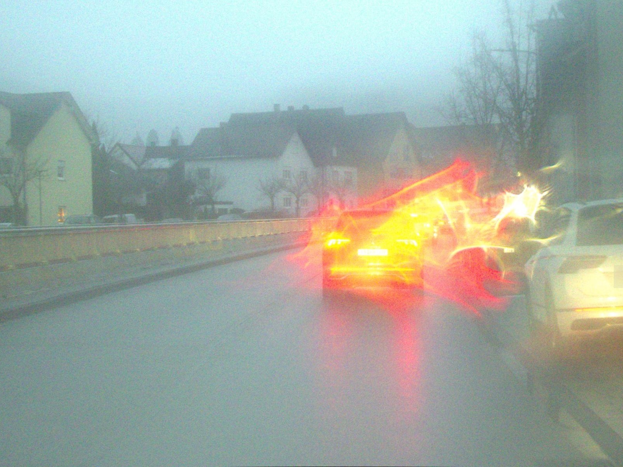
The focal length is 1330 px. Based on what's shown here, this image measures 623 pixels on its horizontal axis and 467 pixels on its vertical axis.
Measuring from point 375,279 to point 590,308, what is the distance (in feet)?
32.2

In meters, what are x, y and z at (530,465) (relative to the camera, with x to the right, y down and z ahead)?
(1.37, 1.44, 8.35)

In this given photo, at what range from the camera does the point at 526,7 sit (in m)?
24.7

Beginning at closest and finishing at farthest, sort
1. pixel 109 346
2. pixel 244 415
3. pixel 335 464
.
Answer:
1. pixel 335 464
2. pixel 244 415
3. pixel 109 346

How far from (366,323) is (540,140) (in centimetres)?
516

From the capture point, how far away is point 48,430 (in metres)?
9.27

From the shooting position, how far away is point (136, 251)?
30.6 metres

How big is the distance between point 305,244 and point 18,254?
189 inches

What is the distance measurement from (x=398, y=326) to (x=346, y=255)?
1482 millimetres

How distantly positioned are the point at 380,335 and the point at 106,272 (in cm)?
655

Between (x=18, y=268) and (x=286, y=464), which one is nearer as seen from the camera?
(x=286, y=464)

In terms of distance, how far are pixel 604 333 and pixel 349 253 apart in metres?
10.1

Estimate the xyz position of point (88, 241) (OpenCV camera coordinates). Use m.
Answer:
(-4.34, 0.15, 26.07)

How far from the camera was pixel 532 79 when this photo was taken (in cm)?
2503

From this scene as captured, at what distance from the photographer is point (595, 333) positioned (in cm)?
1290

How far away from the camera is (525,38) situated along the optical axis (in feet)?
81.8

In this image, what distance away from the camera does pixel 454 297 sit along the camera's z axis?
2253cm

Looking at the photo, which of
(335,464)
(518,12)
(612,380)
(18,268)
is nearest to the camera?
(335,464)

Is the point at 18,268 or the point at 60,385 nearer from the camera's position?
the point at 60,385

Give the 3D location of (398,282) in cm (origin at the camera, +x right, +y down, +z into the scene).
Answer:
(147, 83, 2258)

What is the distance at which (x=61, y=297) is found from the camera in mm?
22144

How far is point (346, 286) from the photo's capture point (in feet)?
74.4

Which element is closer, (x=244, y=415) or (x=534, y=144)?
(x=244, y=415)
